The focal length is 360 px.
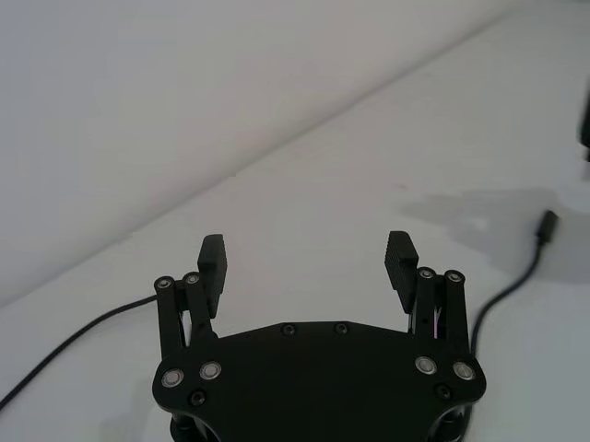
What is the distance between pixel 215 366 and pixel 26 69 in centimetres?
34.8

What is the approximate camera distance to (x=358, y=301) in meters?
0.29

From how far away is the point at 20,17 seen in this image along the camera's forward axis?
29.4 cm

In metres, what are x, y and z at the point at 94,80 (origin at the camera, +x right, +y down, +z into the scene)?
(-0.194, -0.138, 0.349)

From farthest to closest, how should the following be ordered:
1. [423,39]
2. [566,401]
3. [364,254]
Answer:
1. [423,39]
2. [364,254]
3. [566,401]

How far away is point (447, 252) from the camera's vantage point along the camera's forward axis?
303mm

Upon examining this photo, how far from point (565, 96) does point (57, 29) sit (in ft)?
1.71

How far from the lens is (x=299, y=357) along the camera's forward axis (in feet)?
0.33

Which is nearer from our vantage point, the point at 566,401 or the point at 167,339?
the point at 167,339

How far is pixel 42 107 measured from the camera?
13.27 inches

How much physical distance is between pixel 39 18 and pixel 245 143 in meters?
0.24

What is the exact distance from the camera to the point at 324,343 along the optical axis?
106mm

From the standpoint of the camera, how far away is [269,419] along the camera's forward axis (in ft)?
0.29

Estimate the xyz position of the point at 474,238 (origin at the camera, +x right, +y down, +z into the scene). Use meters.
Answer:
(0.154, 0.013, 0.308)

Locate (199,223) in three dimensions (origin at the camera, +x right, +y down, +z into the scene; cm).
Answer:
(-11.0, 0.1, 42.2)

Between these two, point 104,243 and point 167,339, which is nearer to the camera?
point 167,339

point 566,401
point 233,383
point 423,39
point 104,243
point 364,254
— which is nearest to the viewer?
point 233,383

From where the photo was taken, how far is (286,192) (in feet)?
1.36

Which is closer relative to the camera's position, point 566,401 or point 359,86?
point 566,401

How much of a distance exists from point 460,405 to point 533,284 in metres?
0.22

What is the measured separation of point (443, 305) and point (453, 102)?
0.39 meters

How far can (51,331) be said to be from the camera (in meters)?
0.35

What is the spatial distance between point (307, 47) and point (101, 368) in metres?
0.42
